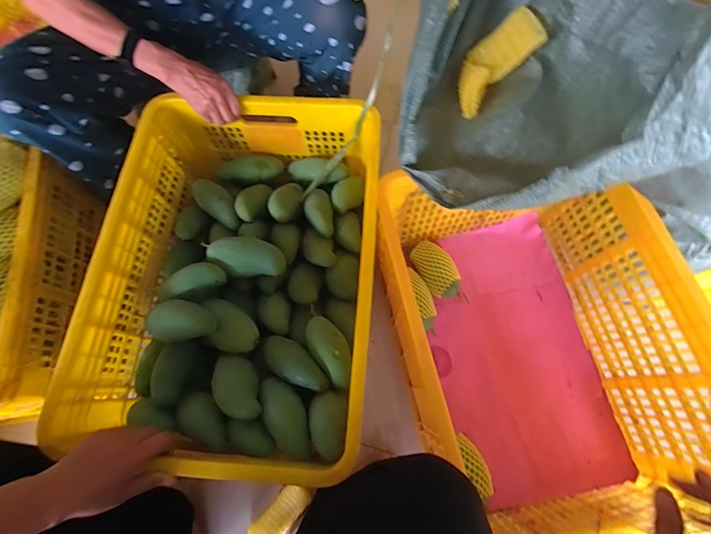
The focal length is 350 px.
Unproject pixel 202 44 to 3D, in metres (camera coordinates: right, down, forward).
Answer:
(-0.319, -0.462, 0.728)

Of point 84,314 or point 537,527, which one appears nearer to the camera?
point 84,314

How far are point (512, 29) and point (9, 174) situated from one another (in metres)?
0.787

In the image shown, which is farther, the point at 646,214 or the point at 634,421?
the point at 634,421

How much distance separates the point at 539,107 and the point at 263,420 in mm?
530

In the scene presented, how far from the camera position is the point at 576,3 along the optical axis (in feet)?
1.162

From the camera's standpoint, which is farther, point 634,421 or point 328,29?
point 634,421

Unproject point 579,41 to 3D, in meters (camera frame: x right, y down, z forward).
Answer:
(0.236, -0.237, 0.369)

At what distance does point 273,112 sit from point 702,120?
1.925ft

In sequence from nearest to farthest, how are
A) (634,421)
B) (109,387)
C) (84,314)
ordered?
(84,314) < (109,387) < (634,421)

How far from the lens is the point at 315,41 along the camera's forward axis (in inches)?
23.68

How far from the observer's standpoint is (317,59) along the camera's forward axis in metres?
0.643

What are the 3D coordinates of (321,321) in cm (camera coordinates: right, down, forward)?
(-5.5, 8.8, 57.3)

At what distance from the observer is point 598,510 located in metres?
0.590

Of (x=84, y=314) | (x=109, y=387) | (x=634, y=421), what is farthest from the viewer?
(x=634, y=421)

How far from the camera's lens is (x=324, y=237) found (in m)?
0.650

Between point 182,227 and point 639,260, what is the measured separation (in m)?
0.806

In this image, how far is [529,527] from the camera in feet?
1.903

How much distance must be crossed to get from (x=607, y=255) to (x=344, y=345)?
1.651 ft

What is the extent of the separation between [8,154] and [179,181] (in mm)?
259

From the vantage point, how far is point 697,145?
0.262 meters

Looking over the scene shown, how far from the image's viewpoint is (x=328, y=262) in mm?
635

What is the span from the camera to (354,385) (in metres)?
0.460
